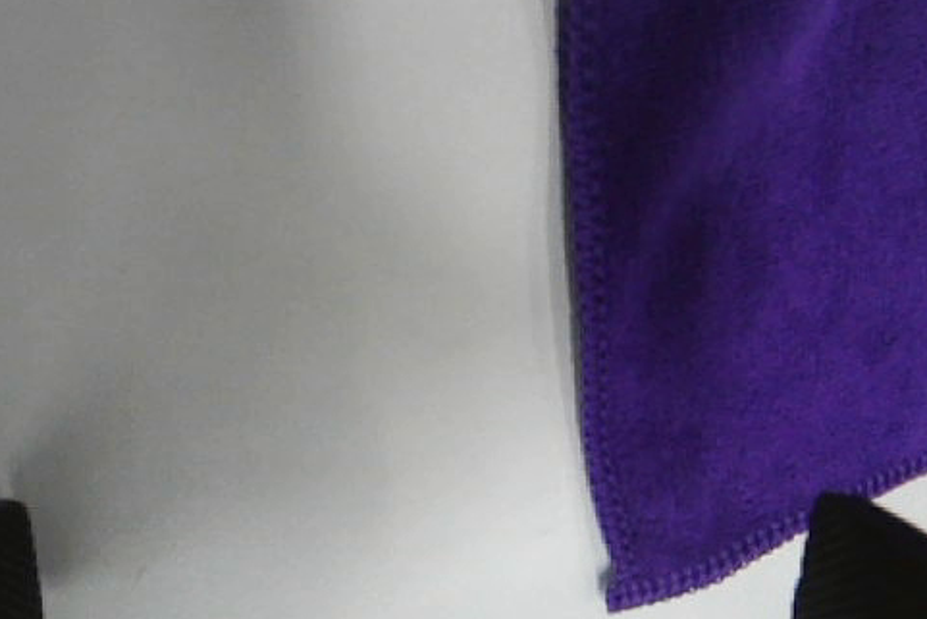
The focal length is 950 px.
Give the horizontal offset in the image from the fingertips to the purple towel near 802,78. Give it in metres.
0.055m to the right

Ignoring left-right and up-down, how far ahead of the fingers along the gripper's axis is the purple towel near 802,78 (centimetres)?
3.7cm

